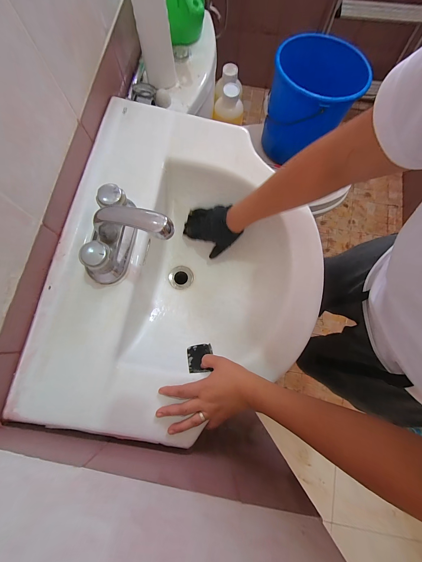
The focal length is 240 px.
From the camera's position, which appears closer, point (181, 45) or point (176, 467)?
point (176, 467)

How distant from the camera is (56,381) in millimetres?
367

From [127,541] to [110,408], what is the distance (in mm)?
196

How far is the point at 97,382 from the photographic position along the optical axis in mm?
380

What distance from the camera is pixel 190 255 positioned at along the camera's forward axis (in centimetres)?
60.7

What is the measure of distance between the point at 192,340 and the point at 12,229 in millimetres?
352

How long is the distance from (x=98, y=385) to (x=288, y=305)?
14.49 inches

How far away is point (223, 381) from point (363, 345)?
11.41 inches

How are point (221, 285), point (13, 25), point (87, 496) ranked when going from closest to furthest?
point (87, 496), point (13, 25), point (221, 285)

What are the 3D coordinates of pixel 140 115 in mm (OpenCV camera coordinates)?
(-146, -345, 510)

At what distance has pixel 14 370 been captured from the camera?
36.4 cm

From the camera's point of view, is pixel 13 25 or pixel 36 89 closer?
pixel 13 25

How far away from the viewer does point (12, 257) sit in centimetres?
33.7

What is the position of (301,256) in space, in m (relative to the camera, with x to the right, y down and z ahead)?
(0.186, -0.049, 0.488)

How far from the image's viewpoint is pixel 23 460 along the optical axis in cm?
28.5

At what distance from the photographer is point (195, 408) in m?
0.364

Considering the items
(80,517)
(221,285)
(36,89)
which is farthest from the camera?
(221,285)

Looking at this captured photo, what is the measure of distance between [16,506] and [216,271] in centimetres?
48.3

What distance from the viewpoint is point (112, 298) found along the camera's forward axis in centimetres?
42.3

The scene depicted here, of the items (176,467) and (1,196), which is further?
(176,467)

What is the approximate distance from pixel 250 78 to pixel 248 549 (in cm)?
198.3

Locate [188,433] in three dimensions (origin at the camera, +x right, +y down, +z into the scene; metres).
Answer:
(-0.035, 0.242, 0.367)

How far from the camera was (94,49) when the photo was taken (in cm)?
44.5
